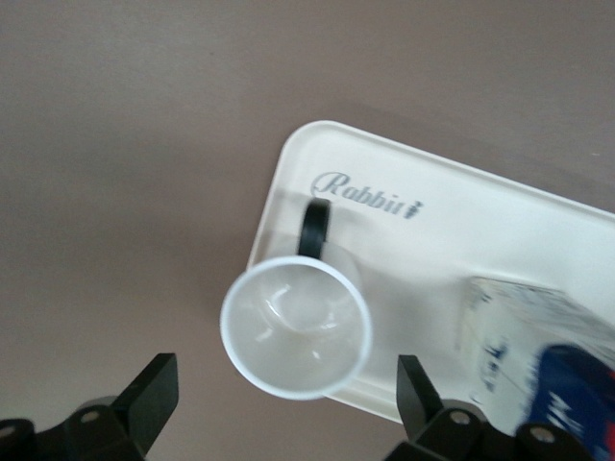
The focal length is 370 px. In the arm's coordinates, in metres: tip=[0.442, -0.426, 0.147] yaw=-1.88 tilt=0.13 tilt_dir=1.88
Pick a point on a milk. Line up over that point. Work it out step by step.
Milk: pixel (537, 350)
Spot straight below the gripper: (317, 279)
Gap right in the image ≈ 0.127 m
Gap up in the image ≈ -0.008 m
Image right, in the arm's axes = (cos(yaw), sin(yaw)) = (cos(-1.88), sin(-1.88)) = (-0.304, -0.953)
Image up, in the arm's axes = (-sin(yaw), cos(yaw)) = (0.953, -0.304)
Move = gap right × image right + gap up × image up = 0.127 × (-0.304, -0.953) + (-0.008) × (0.953, -0.304) = (-0.046, -0.119) m
Goal = tip + move = (0.442, -0.426) + (-0.046, -0.119) = (0.396, -0.545) m
Distance to move = √((-0.046)² + (-0.119)²) = 0.128 m
Lined up to begin with (within 0.02 m)? 0.128 ≥ 0.02, so no
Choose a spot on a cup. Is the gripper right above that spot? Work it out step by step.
Cup: pixel (294, 327)
Spot straight below the gripper: (317, 279)
Gap right in the image ≈ -0.020 m
Gap up in the image ≈ -0.043 m
Image right, in the arm's axes = (cos(yaw), sin(yaw)) = (cos(-1.88), sin(-1.88)) = (-0.304, -0.953)
Image up, in the arm's axes = (-sin(yaw), cos(yaw)) = (0.953, -0.304)
Move = gap right × image right + gap up × image up = -0.020 × (-0.304, -0.953) + (-0.043) × (0.953, -0.304) = (-0.035, 0.032) m
Goal = tip + move = (0.442, -0.426) + (-0.035, 0.032) = (0.407, -0.394) m
Distance to move = √((-0.035)² + 0.032²) = 0.047 m
Lined up (within 0.02 m)? 0.047 ≥ 0.02, so no
